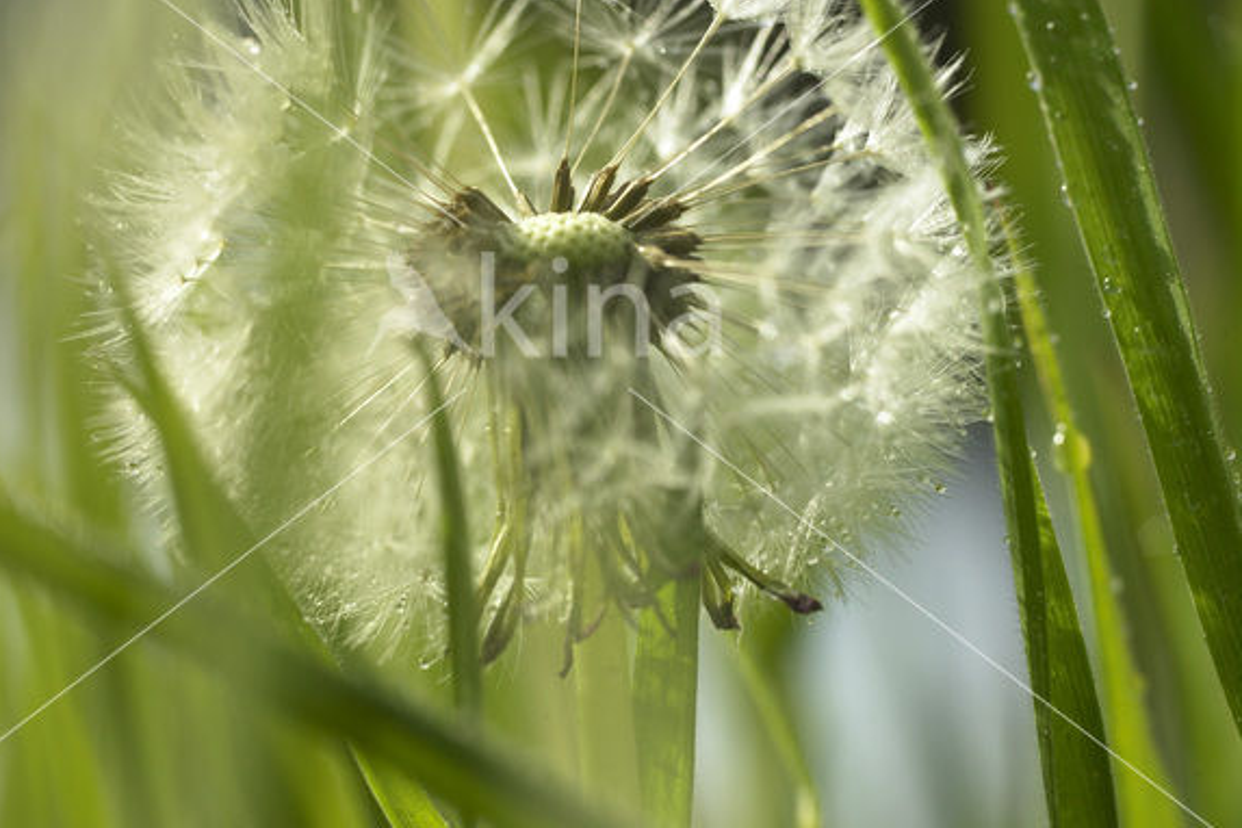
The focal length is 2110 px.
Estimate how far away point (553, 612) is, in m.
0.105
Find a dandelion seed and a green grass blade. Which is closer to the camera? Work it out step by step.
Dandelion seed: pixel (562, 278), depth ≈ 11.0 cm
Green grass blade: pixel (456, 549), depth ≈ 8.1 cm
Depths: 8.1 < 11.0
Closer: green grass blade
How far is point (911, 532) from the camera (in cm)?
11.0
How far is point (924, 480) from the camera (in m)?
0.107
